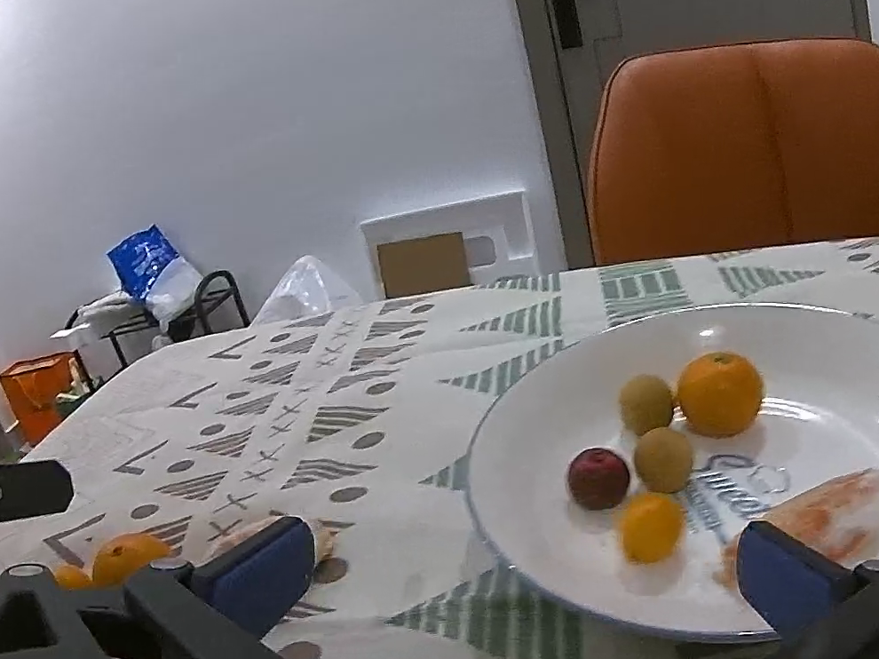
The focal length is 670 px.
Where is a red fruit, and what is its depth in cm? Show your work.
Position in the image: (598, 478)
Edges: (566, 479), (629, 479)
Apparent size = 629 - 566 = 63 px
Actual size ~ 2.5 cm
Distance from the camera = focal length * actual size / apparent size = 670 * 2.5 / 63 = 26.6 cm
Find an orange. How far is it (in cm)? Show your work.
Position in the image: (722, 390)
Edges: (677, 394), (763, 394)
Apparent size = 763 - 677 = 86 px
Actual size ~ 3.8 cm
Distance from the camera = focal length * actual size / apparent size = 670 * 3.8 / 86 = 29.6 cm
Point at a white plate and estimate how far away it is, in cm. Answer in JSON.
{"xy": [855, 393], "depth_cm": 26.8}
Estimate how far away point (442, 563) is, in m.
0.253
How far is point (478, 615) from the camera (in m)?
0.222
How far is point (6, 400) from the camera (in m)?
2.157
